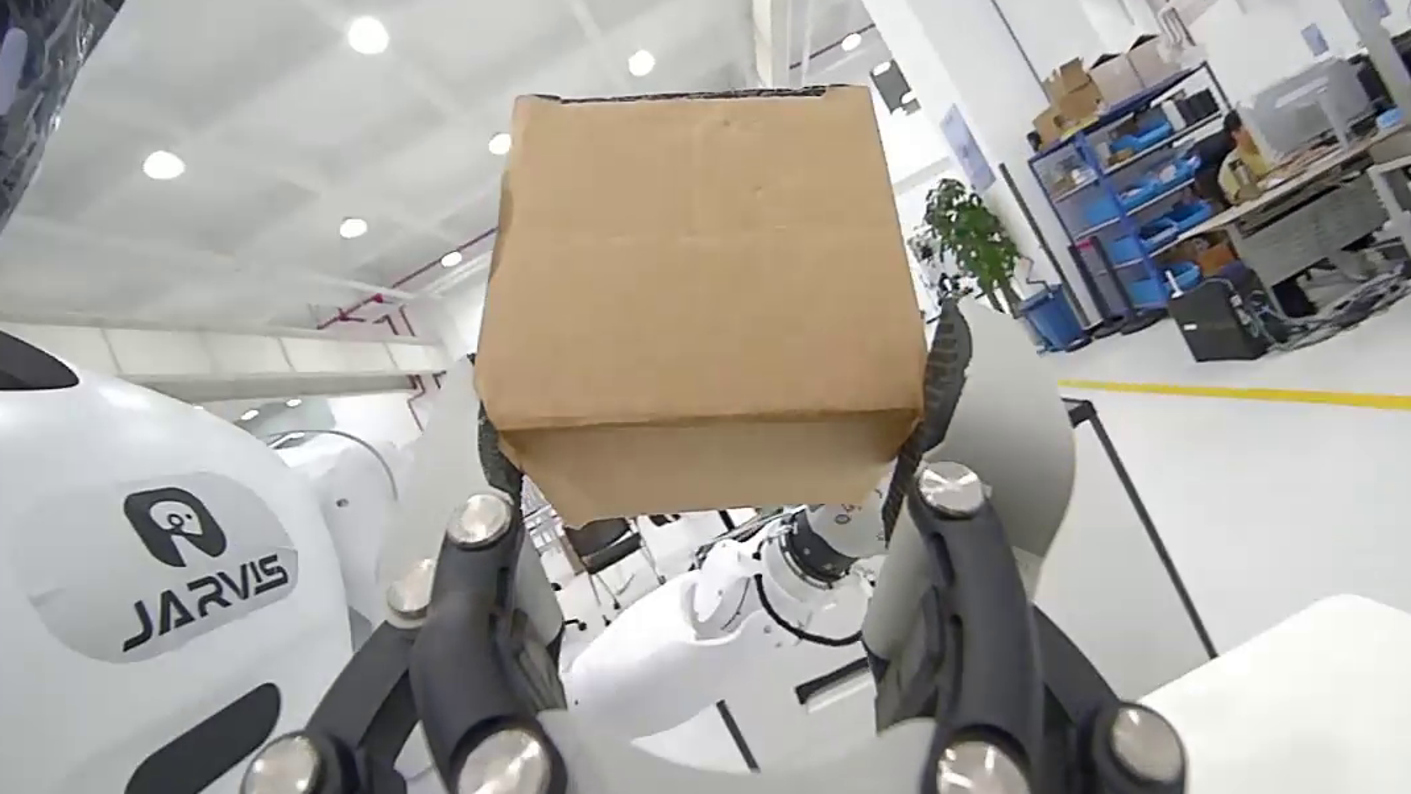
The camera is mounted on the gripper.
Question: Please work out how wide the boxy brown cardboard carton at <704, 326> is. Roughly is fine. Tell me briefly.
Answer: Around 3 inches, I'd say.

